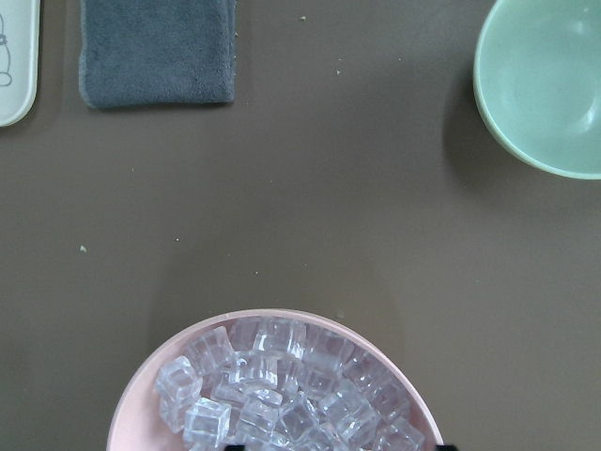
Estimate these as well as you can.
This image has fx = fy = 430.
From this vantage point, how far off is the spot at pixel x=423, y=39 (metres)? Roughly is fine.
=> 0.32m from the camera.
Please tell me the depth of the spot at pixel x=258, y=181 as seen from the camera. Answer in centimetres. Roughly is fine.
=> Looks like 34cm.
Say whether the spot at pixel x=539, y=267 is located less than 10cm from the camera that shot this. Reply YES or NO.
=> NO.
